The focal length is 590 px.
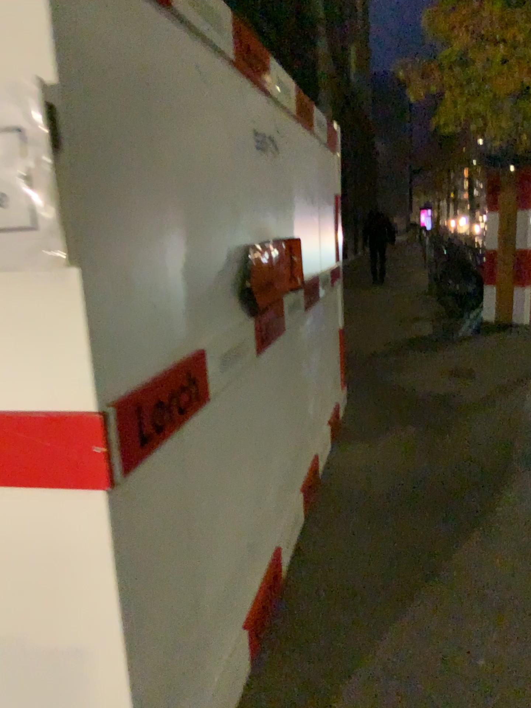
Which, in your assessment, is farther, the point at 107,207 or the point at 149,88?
the point at 149,88

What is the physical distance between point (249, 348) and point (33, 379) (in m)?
1.07

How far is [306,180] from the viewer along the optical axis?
320 cm

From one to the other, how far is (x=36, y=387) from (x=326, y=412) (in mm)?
3567

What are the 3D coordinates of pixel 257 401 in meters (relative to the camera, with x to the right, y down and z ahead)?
(-0.03, 0.21, 2.25)

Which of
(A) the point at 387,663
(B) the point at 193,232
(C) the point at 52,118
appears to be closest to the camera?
(C) the point at 52,118

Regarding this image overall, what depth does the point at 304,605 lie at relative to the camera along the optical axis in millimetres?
2260

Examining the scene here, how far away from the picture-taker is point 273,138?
246 cm

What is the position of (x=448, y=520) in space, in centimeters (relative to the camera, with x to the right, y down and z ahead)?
(90, 85, 286)

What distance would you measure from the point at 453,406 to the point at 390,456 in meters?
1.12

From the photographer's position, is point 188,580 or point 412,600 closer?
point 188,580

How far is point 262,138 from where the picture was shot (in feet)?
7.63

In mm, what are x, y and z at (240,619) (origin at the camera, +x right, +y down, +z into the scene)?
(-76, 871, 1865)

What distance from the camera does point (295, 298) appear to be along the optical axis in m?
3.23

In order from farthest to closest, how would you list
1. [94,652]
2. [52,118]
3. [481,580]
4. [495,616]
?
[481,580] → [495,616] → [94,652] → [52,118]

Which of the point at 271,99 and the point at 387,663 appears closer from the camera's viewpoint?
the point at 387,663

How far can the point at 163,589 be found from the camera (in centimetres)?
142

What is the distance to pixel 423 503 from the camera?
303cm

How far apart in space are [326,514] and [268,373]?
0.95m

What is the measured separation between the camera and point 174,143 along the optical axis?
4.75 feet

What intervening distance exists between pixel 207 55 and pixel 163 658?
64.2 inches

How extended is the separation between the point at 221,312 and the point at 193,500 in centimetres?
57

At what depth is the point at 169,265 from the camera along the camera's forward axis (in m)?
1.39
